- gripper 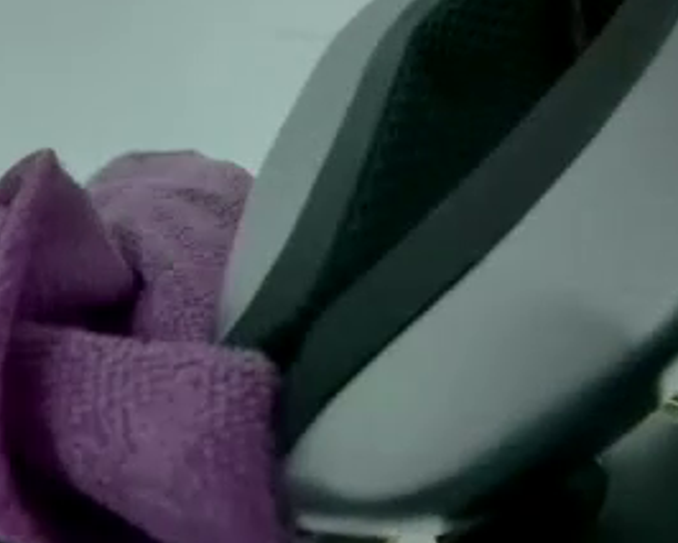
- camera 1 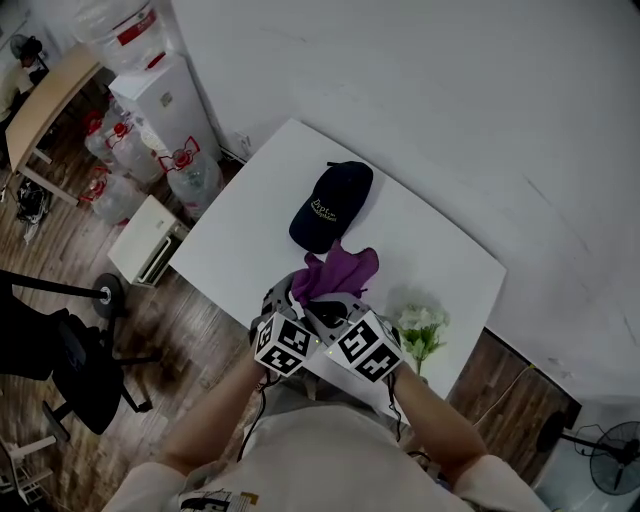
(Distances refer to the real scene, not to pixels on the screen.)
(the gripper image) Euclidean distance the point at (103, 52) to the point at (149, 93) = 3.2 in
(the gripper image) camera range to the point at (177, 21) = 15.8 in
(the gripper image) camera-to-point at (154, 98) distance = 16.9 in
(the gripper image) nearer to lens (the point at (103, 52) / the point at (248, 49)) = the point at (103, 52)
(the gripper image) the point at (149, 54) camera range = 15.7 in
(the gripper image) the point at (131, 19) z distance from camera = 14.4 in
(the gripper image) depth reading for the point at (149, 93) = 16.6 in
